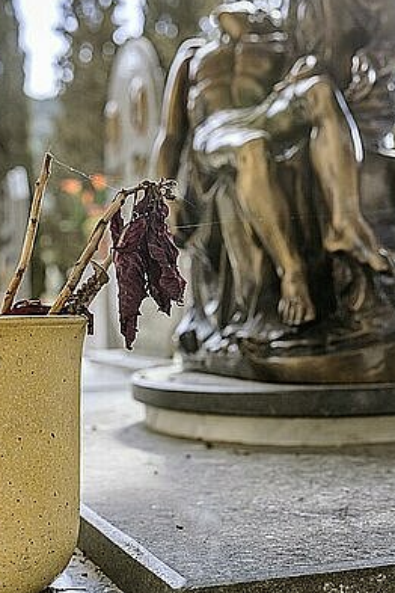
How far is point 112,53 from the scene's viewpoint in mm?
9572

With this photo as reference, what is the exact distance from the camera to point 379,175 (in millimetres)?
1977

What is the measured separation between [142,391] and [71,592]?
2.86 ft

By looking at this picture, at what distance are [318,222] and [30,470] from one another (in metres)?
1.08

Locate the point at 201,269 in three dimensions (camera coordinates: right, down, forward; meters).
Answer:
(0.01, -0.06, 2.32)

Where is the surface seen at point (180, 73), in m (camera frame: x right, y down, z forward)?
(-0.04, -0.47, 2.27)

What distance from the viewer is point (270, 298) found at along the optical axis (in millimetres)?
2024

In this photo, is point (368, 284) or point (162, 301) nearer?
point (162, 301)

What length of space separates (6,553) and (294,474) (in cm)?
64

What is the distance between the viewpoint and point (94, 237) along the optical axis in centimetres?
102

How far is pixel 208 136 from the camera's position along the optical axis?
2.07 metres

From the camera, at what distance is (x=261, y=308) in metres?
2.02

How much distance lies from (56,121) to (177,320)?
650cm

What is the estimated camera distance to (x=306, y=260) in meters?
1.94

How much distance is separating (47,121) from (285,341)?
30.6ft

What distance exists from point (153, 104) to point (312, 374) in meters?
2.74

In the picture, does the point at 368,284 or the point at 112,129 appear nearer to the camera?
the point at 368,284

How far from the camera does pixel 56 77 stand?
32.1 feet

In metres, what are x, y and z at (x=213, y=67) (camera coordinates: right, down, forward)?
(0.03, -0.45, 2.16)

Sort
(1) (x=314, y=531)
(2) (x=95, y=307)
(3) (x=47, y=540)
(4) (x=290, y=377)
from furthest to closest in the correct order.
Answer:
(2) (x=95, y=307) > (4) (x=290, y=377) > (1) (x=314, y=531) > (3) (x=47, y=540)

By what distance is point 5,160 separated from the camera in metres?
10.6

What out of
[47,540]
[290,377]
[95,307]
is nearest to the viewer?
[47,540]

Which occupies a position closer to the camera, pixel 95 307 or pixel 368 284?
pixel 368 284
